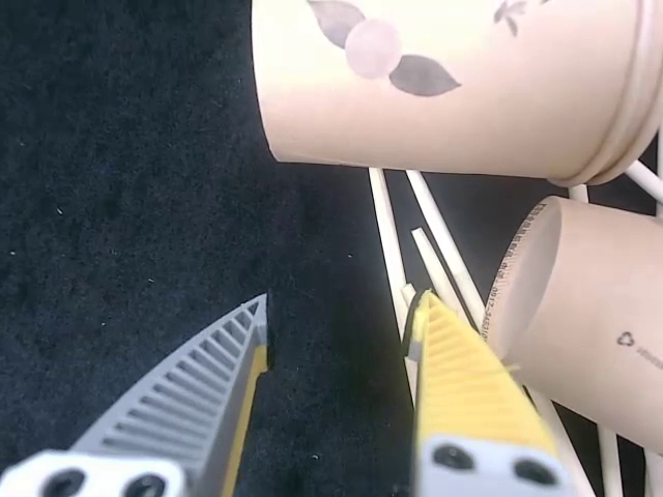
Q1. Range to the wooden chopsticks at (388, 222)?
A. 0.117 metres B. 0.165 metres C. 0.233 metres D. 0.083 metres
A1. B.

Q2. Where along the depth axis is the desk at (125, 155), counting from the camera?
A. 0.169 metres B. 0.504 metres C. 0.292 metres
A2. A.

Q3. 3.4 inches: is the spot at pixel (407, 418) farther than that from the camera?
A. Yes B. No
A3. A.

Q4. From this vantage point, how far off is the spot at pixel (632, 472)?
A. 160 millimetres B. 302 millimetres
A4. A.

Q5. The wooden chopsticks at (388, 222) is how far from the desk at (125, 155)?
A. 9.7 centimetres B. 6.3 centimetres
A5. A.

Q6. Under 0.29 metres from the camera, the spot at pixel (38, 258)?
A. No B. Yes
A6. B.

